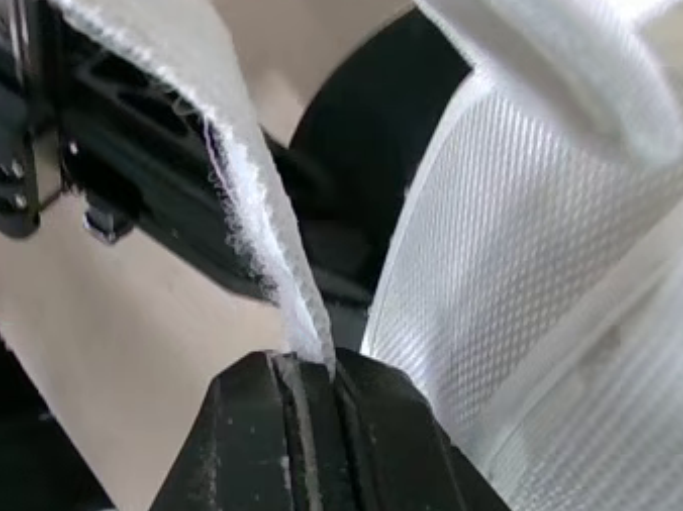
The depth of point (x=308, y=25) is 188 millimetres.
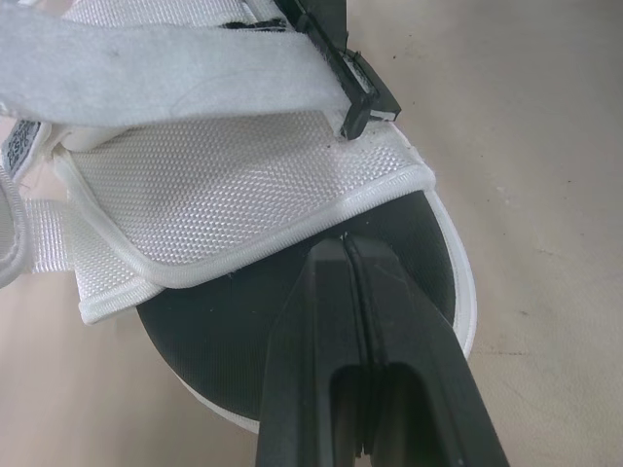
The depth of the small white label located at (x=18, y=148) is 111 millimetres.
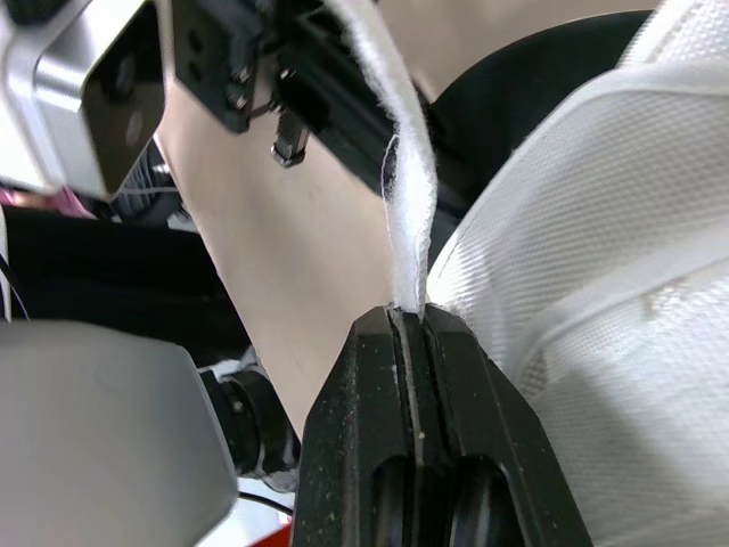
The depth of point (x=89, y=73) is 90 millimetres.
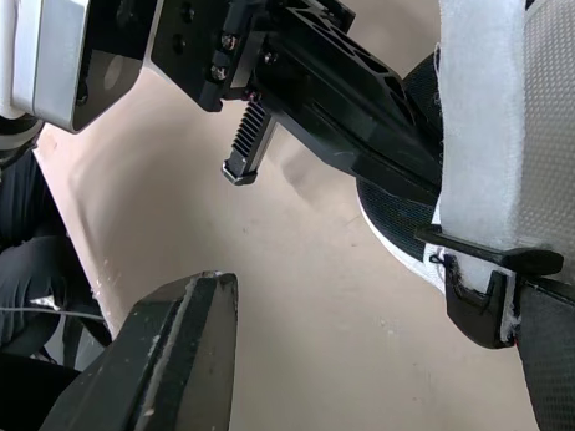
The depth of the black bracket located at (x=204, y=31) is 146 millimetres.
